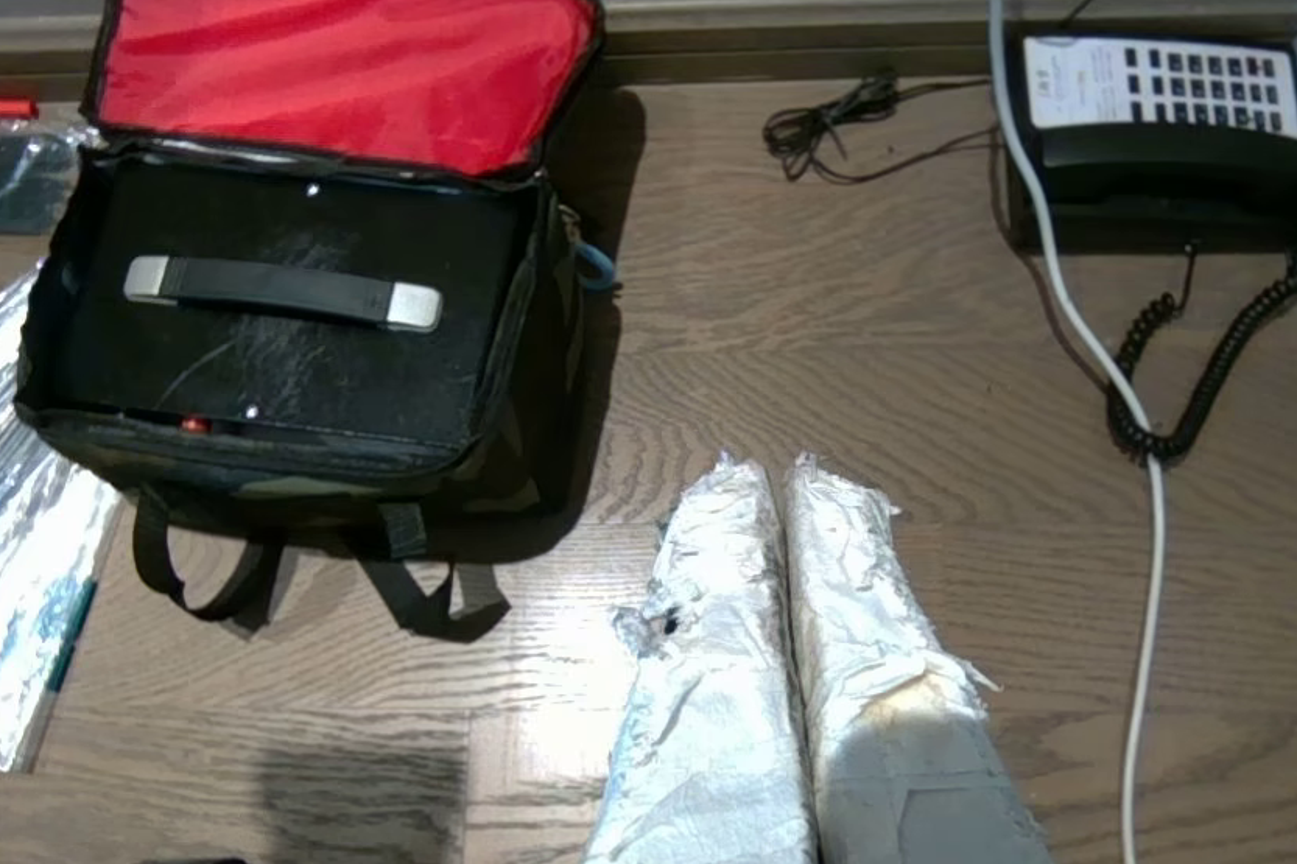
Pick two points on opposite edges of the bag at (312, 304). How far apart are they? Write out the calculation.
True size ~ 33.6 cm
Opposite edges: (35, 288), (582, 320)
Size in pixels = sqrt((582 - 35)**2 + (320 - 288)**2) = 548 px
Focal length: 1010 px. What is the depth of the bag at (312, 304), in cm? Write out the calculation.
Distance = focal length * true size / size in pixels = 1010 * 33.6 / 548 = 61.9 cm
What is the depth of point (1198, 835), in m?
0.661
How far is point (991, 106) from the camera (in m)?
0.789
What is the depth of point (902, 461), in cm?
73.0
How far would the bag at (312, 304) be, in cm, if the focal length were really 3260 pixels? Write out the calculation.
Distance = focal length * true size / size in pixels = 3260 * 33.6 / 548 = 199.9 cm
